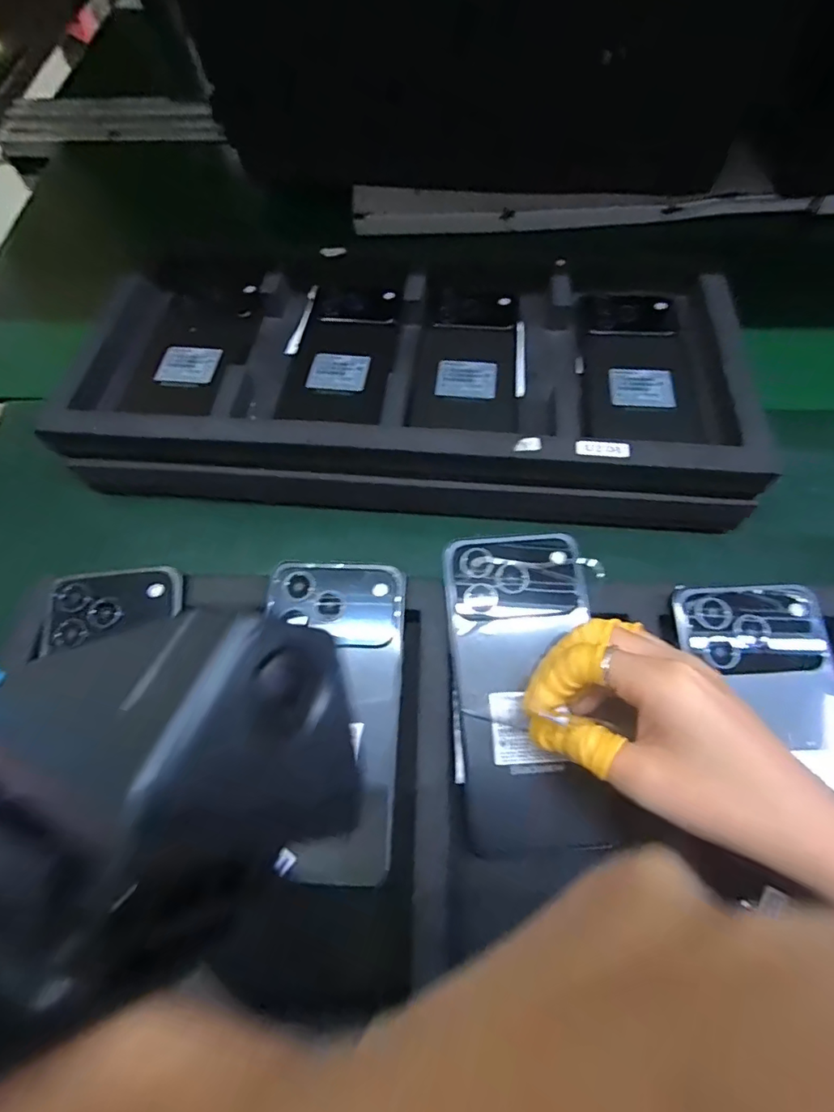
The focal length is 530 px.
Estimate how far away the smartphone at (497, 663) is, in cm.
27.9
